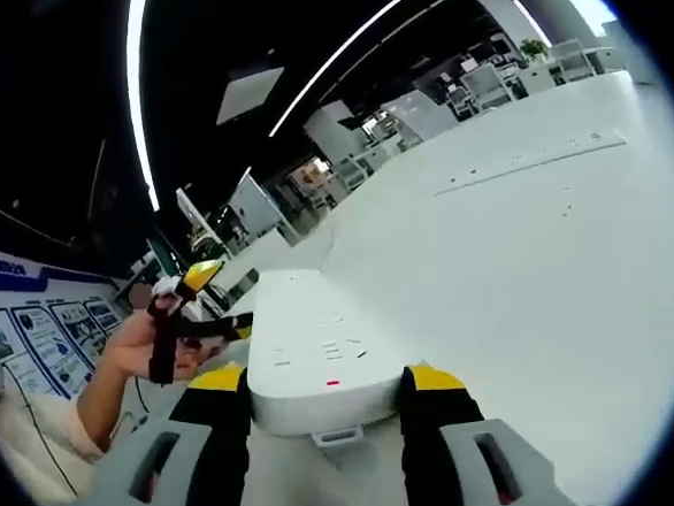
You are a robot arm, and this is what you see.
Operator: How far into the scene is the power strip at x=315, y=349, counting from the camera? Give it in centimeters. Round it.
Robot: It's about 12 centimeters away.
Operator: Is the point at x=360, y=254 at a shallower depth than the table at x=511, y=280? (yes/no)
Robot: No.
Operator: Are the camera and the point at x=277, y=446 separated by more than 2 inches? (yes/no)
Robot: Yes.
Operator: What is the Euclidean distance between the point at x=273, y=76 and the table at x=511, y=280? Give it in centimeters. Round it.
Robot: Around 375 centimeters, point to point.
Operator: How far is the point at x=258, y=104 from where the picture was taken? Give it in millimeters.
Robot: Looks like 3243 millimeters.
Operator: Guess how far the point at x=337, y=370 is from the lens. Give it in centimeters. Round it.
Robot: 10 centimeters from the camera.
